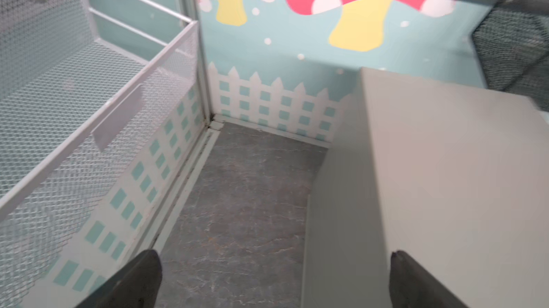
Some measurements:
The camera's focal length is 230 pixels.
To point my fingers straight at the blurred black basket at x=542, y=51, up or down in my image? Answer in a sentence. For the fingers to point right at the blurred black basket at x=542, y=51, the wrist-cam view says move up.
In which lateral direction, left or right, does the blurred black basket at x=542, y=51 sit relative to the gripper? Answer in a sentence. Relative to the gripper, the blurred black basket at x=542, y=51 is on the right.
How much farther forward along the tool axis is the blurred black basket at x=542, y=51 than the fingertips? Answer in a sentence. Projected onto the approach axis, the distance from the fingertips to the blurred black basket at x=542, y=51 comes to 8.1 inches.
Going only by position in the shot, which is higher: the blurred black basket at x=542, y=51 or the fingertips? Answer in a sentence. The blurred black basket at x=542, y=51 is higher in the shot.
